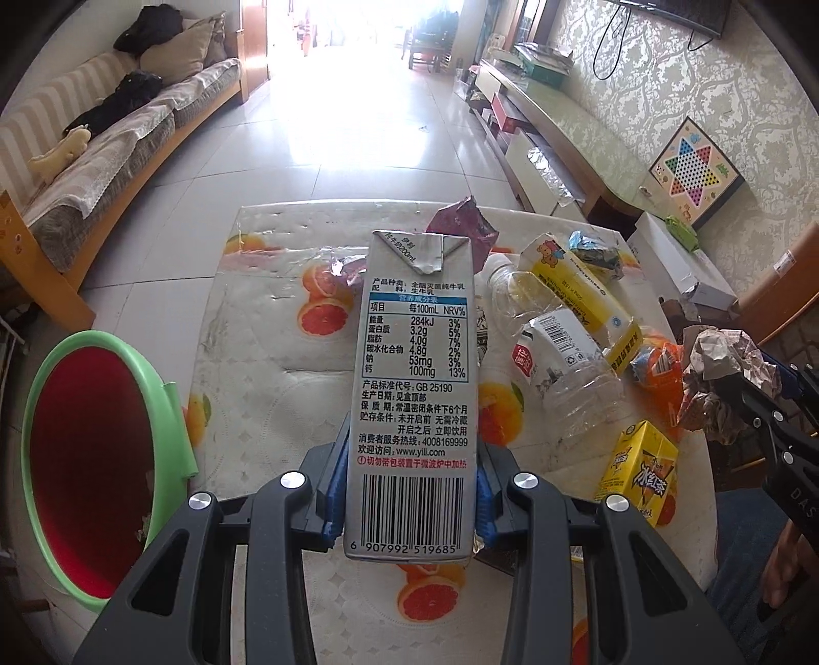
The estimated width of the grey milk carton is 4 centimetres.
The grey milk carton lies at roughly 9 centimetres from the camera.
